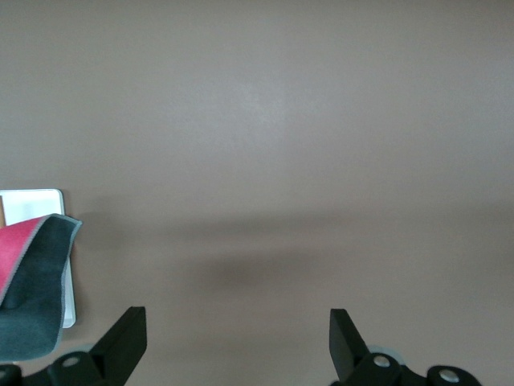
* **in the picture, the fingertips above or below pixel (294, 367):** Above.
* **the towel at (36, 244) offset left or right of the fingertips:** Left 32.7cm.
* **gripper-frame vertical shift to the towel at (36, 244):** Down 3.7cm.
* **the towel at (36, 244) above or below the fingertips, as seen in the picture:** Above.
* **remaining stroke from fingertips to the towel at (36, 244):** 29.9cm.
